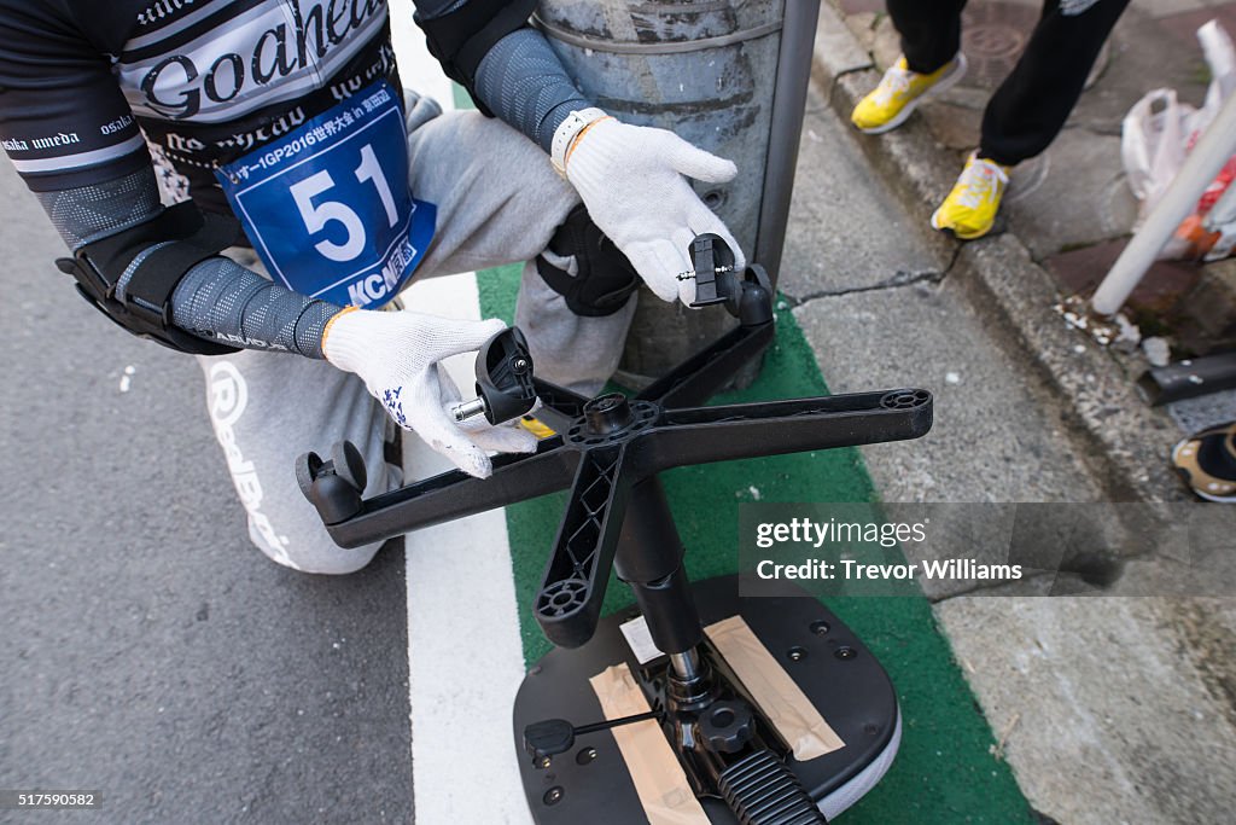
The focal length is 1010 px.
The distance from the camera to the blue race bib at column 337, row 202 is 1076 mm.
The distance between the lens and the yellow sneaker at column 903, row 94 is 1607 mm.
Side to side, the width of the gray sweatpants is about 452 mm.
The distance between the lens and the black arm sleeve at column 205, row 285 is 930 mm.
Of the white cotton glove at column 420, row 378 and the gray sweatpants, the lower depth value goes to the white cotton glove.
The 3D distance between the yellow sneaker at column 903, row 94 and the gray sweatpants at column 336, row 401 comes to 1007 mm.
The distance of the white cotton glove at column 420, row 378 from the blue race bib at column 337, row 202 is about 296 mm.
